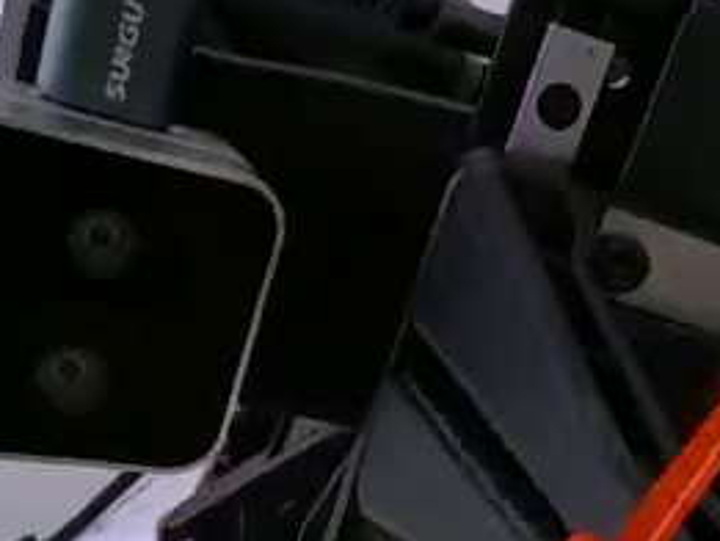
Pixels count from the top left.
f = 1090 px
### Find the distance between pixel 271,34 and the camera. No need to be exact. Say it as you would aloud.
twenty centimetres

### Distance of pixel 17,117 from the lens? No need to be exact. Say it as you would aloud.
thirteen centimetres

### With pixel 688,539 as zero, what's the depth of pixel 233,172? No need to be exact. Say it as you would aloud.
five centimetres

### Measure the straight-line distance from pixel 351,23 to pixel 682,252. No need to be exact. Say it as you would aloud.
ten centimetres

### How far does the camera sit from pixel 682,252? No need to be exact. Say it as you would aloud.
twelve centimetres

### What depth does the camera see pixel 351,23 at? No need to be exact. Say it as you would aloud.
twenty centimetres

